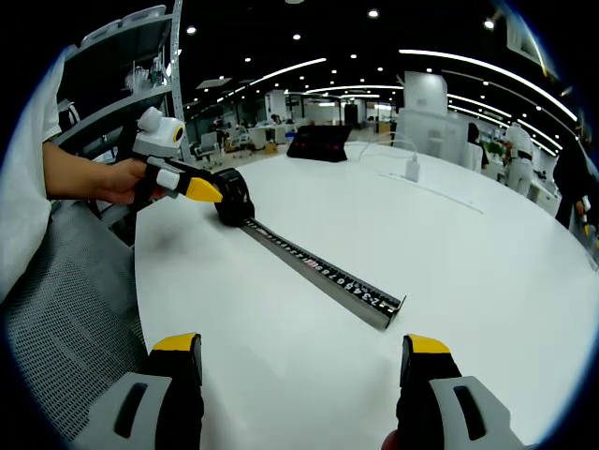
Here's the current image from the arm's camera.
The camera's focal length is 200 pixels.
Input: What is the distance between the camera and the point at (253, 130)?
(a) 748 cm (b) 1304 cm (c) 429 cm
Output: (c) 429 cm
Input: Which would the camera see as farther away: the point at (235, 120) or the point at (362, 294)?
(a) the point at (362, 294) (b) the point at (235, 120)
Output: (b) the point at (235, 120)
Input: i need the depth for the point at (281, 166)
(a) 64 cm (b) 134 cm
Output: (a) 64 cm
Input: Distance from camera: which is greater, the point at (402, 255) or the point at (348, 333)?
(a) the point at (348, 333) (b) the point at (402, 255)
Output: (b) the point at (402, 255)
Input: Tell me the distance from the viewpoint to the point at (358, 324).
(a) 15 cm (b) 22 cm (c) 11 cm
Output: (a) 15 cm
